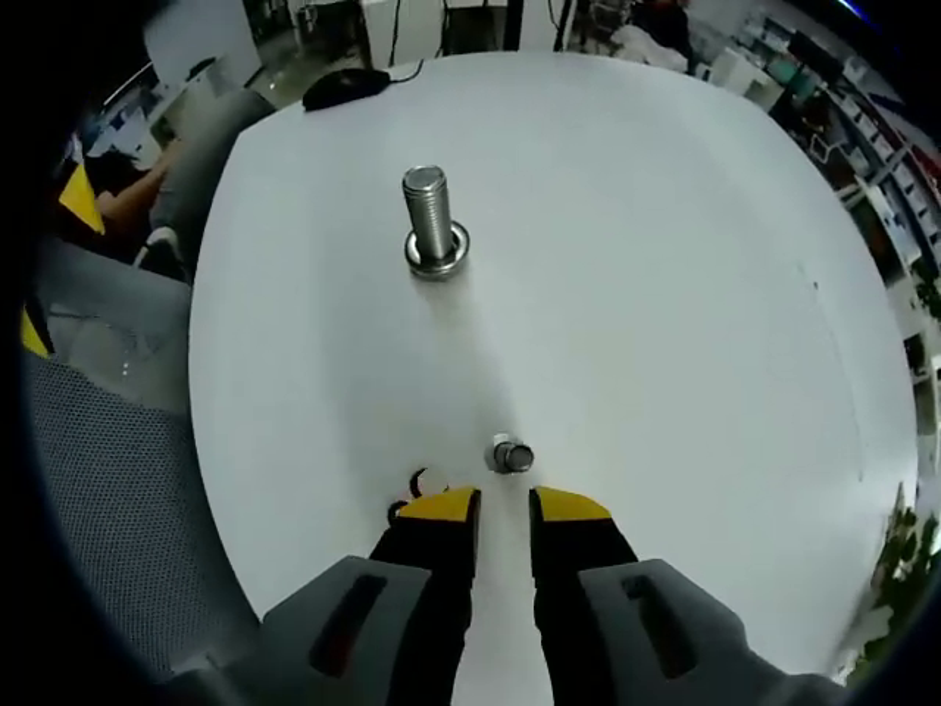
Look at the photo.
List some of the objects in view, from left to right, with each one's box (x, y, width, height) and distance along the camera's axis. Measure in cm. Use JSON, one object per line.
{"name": "large silver bolt", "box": [403, 166, 66, 115], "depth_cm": 14.9}
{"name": "small metal bolt", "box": [403, 166, 51, 94], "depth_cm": 11.3}

